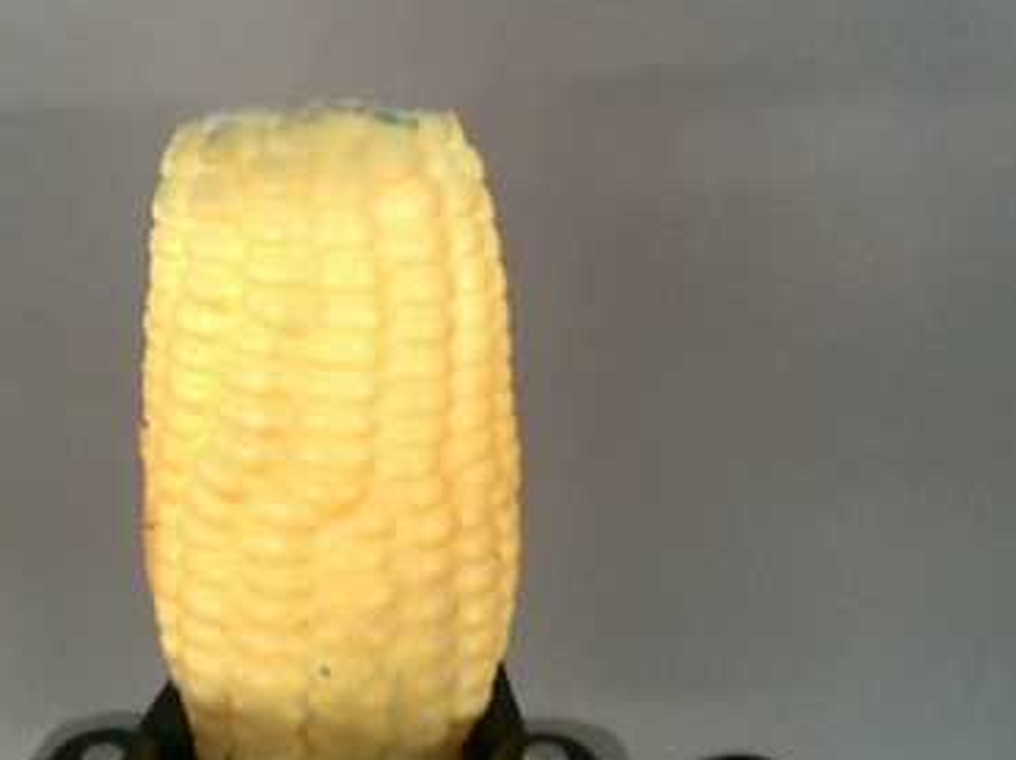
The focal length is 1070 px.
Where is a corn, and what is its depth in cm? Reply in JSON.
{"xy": [329, 408], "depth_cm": 11.2}
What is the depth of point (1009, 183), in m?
0.23
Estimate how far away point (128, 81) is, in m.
0.21
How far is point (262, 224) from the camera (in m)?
0.11
